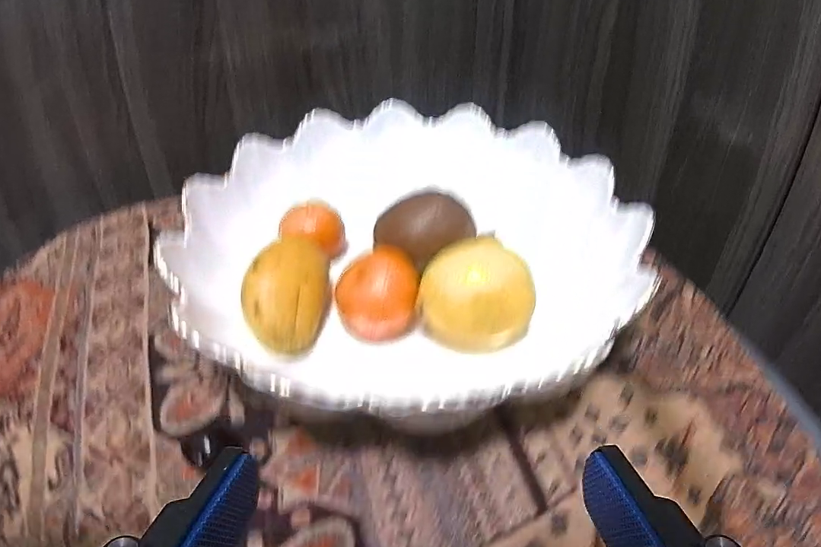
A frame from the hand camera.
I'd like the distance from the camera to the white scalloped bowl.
12.3 in.
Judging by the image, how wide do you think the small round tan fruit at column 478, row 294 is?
2.3 in.
